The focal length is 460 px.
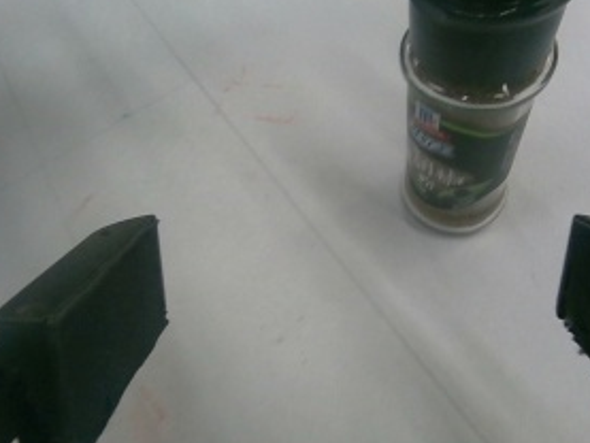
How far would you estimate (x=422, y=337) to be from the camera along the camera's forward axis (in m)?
0.166

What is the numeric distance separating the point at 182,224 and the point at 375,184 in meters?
0.088

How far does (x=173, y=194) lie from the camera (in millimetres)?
220

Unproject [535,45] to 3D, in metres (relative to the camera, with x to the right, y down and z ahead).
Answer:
(0.057, -0.041, 0.105)

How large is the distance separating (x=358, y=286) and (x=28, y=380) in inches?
5.16

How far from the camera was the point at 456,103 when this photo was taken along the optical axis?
0.121 meters

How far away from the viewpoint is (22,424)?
66 mm

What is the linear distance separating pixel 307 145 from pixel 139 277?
0.145 m

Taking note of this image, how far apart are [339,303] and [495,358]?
0.191ft

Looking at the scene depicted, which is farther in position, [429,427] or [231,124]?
[231,124]

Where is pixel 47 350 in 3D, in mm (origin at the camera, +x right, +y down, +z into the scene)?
(-33, 17, 63)

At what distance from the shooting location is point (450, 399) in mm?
154

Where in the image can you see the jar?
(480, 105)

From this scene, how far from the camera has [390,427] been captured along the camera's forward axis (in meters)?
0.154

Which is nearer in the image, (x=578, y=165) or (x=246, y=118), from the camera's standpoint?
(x=578, y=165)

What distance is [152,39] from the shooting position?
282 mm

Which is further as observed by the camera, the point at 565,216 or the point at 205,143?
the point at 205,143

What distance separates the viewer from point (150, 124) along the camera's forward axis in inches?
9.71
